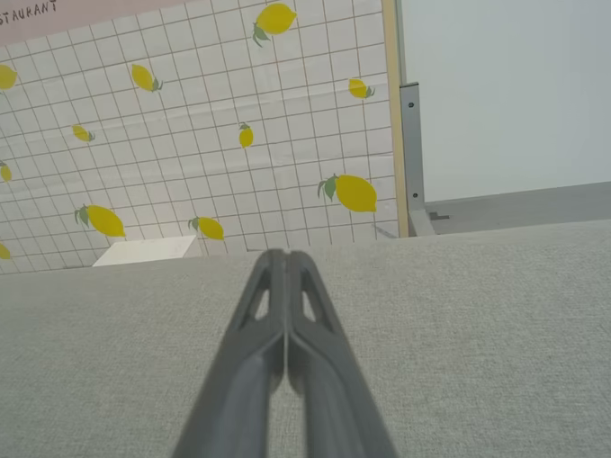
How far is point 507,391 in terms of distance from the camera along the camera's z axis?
0.248 meters

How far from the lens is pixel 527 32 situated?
879 mm

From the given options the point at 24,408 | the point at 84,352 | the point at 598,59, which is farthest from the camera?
the point at 598,59

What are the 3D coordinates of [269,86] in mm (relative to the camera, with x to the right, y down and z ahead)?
(-64, -258, 798)

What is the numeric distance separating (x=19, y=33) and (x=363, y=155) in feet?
2.286

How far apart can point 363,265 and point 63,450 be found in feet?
0.832

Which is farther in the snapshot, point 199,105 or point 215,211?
point 215,211

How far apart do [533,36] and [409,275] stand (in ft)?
2.474

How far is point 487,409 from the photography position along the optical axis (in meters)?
0.240

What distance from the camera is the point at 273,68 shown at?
0.782 metres

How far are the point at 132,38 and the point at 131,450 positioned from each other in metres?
0.748

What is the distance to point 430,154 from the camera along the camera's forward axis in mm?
1007

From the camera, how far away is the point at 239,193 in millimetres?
907

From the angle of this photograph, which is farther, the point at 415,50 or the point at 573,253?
the point at 415,50

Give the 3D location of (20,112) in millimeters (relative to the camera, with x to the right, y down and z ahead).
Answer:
(-591, -243, 865)

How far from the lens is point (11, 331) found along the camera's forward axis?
368 millimetres

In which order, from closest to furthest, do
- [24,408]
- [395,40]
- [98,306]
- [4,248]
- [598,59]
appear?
[24,408]
[98,306]
[395,40]
[598,59]
[4,248]

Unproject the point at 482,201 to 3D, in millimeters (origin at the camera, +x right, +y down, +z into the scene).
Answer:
(407, -64, 1048)

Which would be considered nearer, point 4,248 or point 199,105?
point 199,105

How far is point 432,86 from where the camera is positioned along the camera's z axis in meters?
0.940

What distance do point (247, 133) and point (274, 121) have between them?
2.30 inches

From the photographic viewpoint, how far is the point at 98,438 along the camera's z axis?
0.825ft
